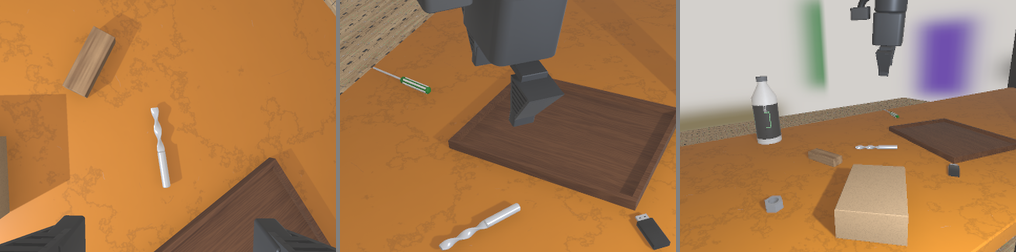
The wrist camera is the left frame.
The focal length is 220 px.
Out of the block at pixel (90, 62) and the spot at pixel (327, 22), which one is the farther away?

the spot at pixel (327, 22)

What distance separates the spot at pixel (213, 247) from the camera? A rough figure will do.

31 centimeters

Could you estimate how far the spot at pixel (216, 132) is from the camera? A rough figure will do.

32 centimeters

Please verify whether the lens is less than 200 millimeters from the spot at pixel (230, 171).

no

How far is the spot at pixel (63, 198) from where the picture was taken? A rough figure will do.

28 centimeters

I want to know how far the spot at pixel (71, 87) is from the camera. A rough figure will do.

27 centimeters

